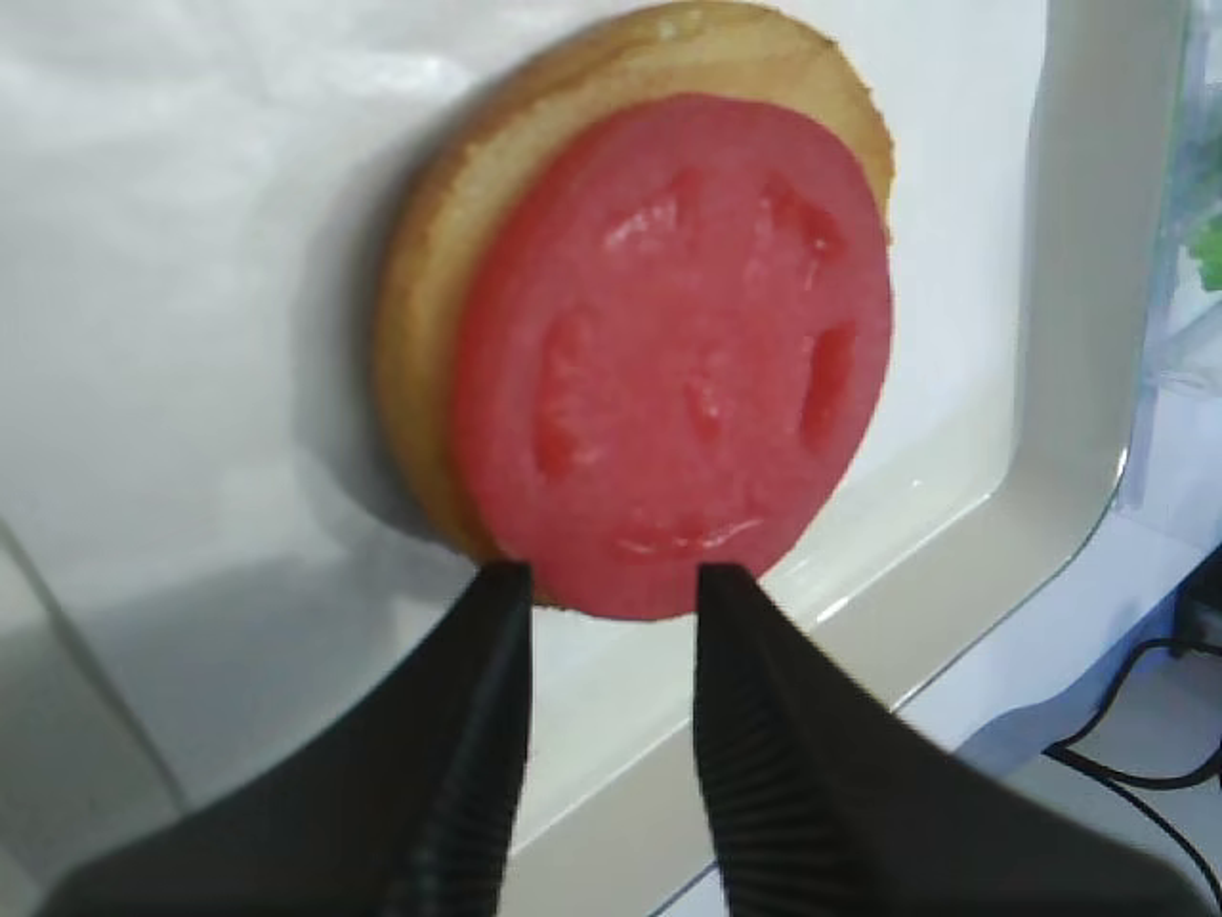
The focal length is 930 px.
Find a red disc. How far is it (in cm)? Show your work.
Position in the image: (676, 333)
Endpoints: (592, 611), (748, 102)
Apparent size = √((748 − 592)² + (611 − 102)²) = 532 px
Physical size ≈ 7.8 cm
Depth = focal length × physical size ÷ apparent size = 930 × 7.8 ÷ 532 = 13.6 cm
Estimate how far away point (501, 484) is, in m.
0.13
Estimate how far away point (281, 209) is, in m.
0.12
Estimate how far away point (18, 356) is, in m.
0.11
